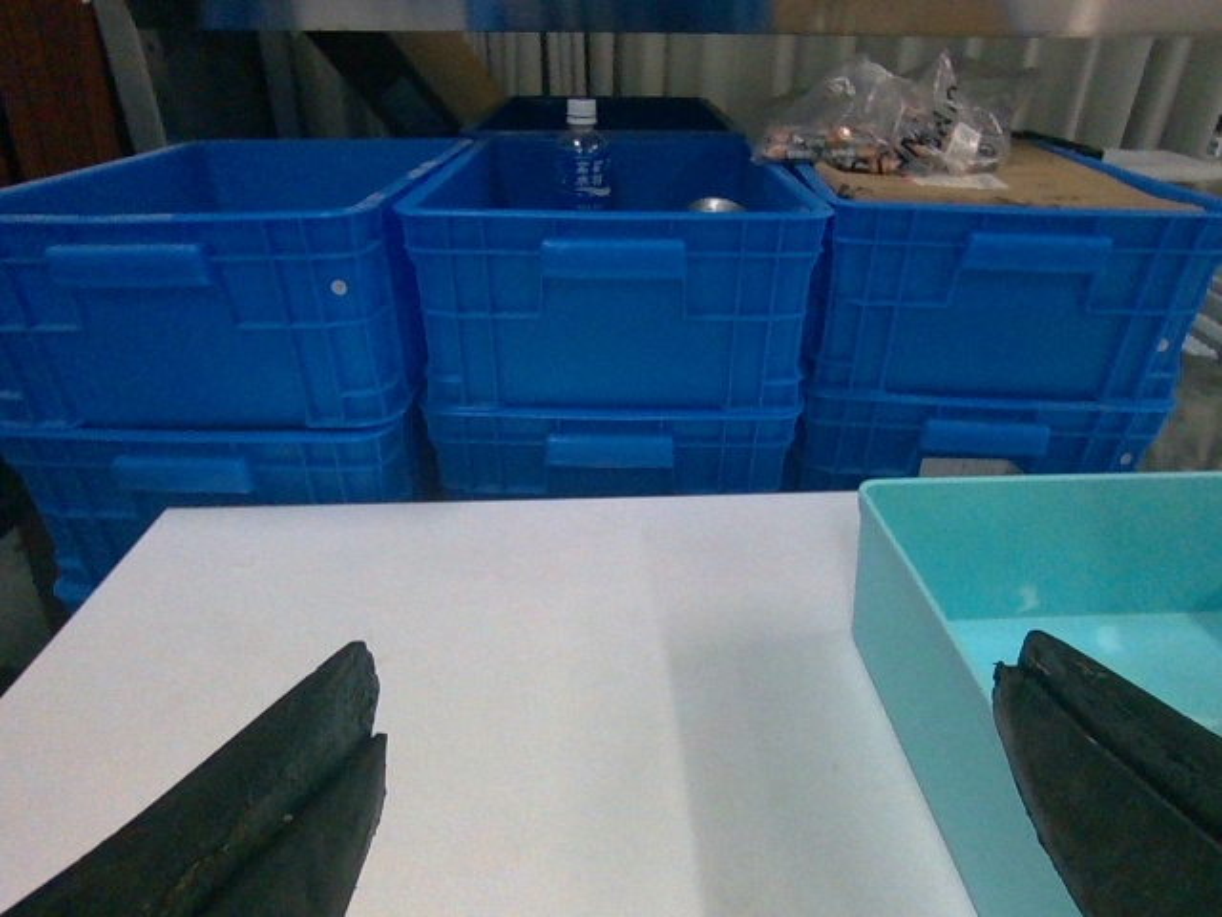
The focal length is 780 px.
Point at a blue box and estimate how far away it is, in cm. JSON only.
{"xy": [646, 304], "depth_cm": 58.1}
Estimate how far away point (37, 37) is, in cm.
76.7
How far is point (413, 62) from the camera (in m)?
1.266
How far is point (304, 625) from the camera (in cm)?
48.4
